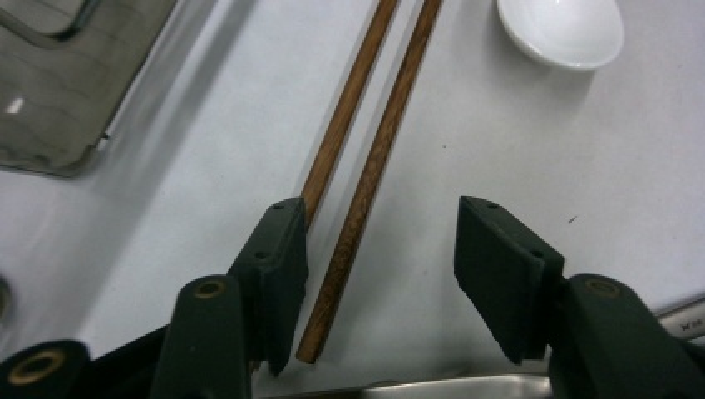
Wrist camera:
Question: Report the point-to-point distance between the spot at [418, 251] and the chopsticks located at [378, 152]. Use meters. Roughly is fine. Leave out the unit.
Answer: 0.04

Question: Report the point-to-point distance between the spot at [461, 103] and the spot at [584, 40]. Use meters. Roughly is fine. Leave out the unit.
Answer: 0.04

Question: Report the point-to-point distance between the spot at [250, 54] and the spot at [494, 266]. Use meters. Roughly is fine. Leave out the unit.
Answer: 0.10

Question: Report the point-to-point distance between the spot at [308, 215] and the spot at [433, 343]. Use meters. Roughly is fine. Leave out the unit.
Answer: 0.06

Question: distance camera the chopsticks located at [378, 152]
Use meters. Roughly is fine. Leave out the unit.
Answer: 0.12

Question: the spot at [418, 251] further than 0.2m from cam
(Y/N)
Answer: N

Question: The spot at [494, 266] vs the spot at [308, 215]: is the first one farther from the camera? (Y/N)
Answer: N

